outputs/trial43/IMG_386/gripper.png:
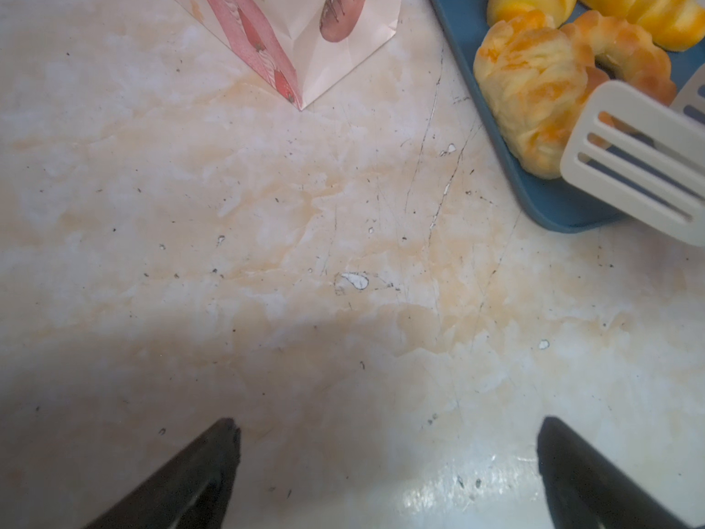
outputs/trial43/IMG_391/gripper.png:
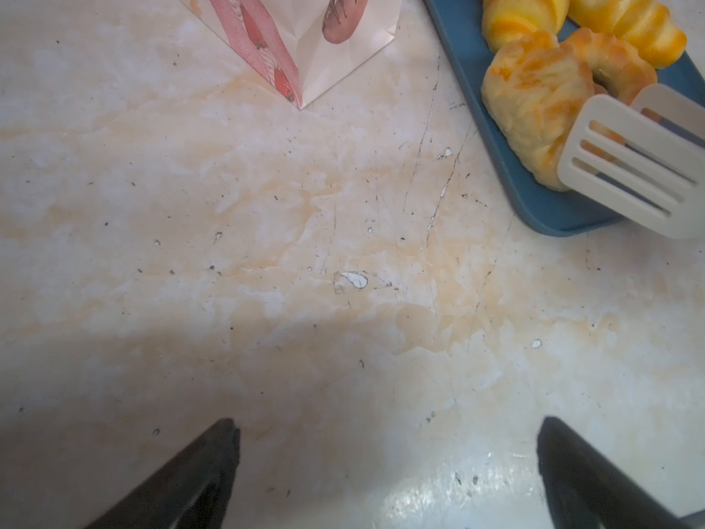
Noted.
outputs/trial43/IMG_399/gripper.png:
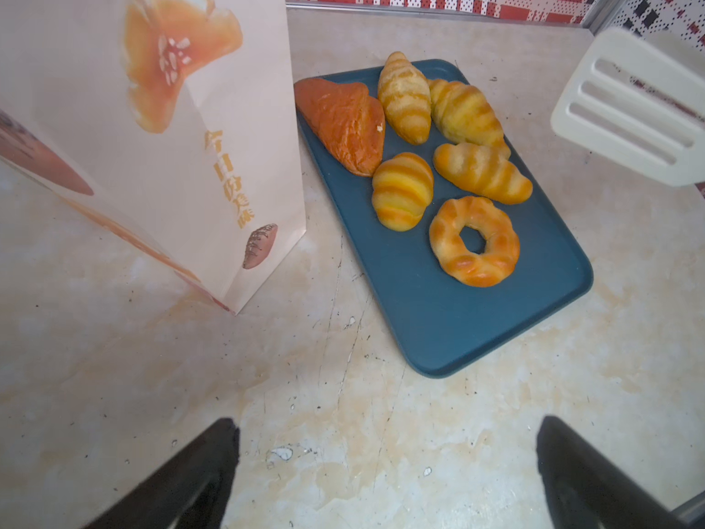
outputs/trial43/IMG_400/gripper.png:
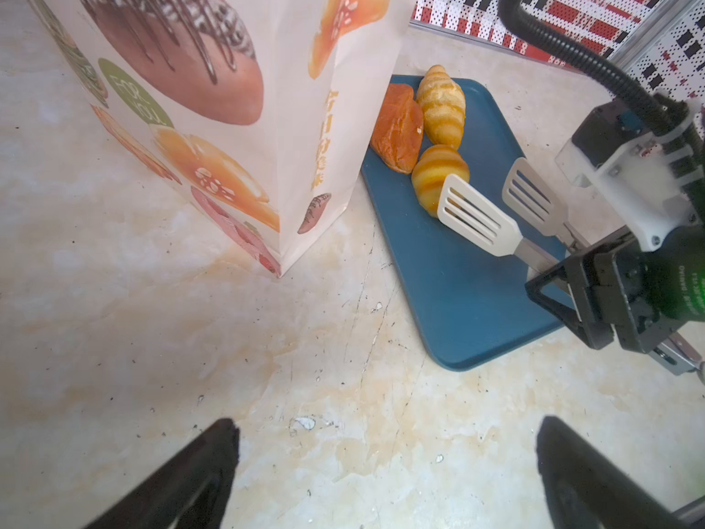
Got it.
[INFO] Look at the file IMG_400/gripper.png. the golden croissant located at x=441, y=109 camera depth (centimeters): 39.1
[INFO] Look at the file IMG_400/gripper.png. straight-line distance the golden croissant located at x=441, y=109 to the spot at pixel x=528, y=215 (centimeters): 18.7
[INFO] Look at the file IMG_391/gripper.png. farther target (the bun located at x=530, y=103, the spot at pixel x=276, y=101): spot at pixel x=276, y=101
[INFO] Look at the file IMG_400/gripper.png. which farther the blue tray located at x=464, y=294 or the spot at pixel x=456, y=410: blue tray located at x=464, y=294
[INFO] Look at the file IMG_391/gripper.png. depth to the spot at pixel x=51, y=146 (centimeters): 19.7
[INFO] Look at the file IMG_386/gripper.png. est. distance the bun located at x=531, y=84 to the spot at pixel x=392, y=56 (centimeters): 11.0
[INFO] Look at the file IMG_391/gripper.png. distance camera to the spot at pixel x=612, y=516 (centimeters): 5.8
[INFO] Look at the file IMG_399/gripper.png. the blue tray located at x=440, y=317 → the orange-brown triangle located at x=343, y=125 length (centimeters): 22.4
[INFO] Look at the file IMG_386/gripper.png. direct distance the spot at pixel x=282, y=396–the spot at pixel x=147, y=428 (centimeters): 6.4
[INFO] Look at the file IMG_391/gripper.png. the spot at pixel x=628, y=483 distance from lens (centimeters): 6.1
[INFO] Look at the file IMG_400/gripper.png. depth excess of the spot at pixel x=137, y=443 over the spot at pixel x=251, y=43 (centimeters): 13.4
